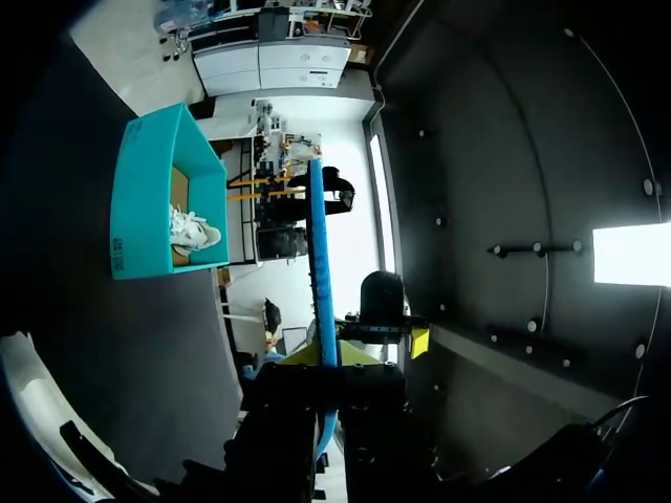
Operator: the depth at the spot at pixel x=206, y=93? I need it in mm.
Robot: approximately 2083 mm
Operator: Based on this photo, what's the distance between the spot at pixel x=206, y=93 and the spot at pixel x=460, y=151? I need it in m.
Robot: approximately 3.581 m
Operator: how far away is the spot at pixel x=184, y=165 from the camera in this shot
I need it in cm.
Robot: approximately 47.3 cm
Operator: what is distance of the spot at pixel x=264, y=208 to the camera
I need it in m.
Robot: approximately 2.544 m
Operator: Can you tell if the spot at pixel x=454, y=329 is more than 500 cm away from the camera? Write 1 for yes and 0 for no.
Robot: 0
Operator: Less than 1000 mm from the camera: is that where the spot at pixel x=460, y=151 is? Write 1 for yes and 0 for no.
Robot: 0
